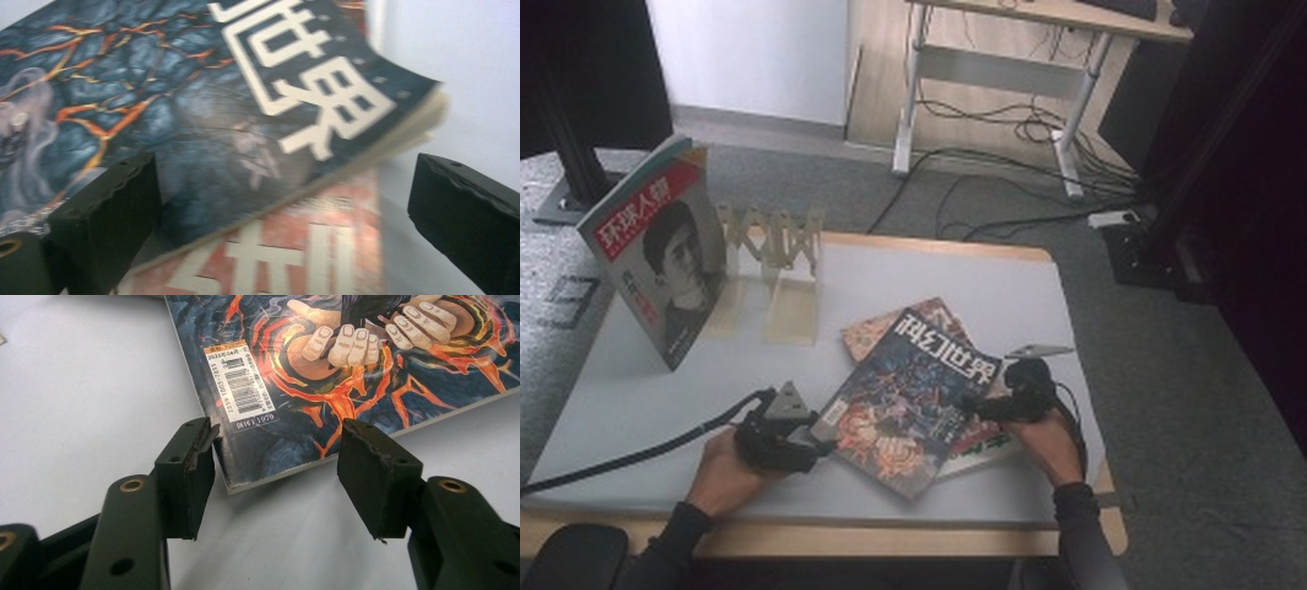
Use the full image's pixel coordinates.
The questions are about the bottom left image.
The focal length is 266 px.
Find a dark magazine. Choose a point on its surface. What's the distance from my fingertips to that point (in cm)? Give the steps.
Where the fingertips would meet: at (283, 457), depth ≈ 11.2 cm
Dark magazine: at (343, 374), depth ≈ 11.5 cm
Ahead = object depth - fingertip depth = 11.5 - 11.2 = 0.3 cm
Right of the fingertips ≈ 2.6 cm
Down from the fingertips ≈ -3.6 cm
Total distance = √(ahead² + right² + down²) = √(0.3² + 2.6² + (-3.6)²) = 4.5 cm
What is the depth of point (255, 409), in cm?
10.5
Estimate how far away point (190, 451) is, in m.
0.076
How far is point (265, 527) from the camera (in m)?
0.107
